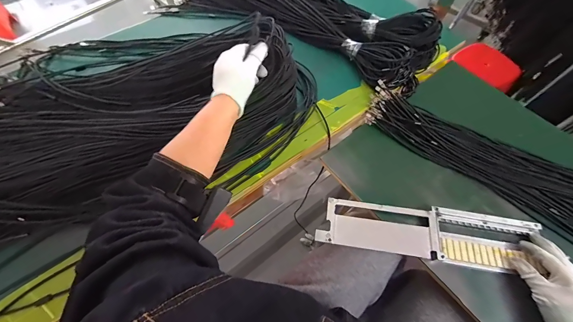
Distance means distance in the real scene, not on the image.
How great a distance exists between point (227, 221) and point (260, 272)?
0.207m

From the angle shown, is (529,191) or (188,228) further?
(529,191)

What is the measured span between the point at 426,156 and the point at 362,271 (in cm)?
28.7

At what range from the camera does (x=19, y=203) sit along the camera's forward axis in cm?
43.2

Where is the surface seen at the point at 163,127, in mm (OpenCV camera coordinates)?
(-229, -62, 489)

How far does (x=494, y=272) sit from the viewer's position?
1.512 feet

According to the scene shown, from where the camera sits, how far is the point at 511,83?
122.2 centimetres

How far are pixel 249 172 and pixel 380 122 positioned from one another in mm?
315

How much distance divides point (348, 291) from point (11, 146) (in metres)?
0.640

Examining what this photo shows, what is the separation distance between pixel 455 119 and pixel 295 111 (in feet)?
2.076

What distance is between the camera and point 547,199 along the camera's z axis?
522 mm

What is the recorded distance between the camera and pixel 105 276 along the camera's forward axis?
0.762ft

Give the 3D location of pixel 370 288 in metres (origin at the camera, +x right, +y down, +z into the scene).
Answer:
(0.154, 0.235, 0.485)

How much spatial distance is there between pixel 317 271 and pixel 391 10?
0.811m

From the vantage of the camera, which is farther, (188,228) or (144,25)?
(144,25)

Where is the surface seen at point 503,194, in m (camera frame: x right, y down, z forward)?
(0.439, 0.069, 0.532)

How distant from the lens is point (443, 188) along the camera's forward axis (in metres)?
0.538

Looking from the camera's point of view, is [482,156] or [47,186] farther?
[482,156]

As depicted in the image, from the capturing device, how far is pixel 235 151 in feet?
1.764

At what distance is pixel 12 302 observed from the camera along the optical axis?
394mm

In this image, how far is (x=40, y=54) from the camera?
636 mm

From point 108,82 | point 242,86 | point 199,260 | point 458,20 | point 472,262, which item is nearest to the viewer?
point 199,260

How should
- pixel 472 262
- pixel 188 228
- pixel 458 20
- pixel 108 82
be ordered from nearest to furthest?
1. pixel 188 228
2. pixel 472 262
3. pixel 108 82
4. pixel 458 20
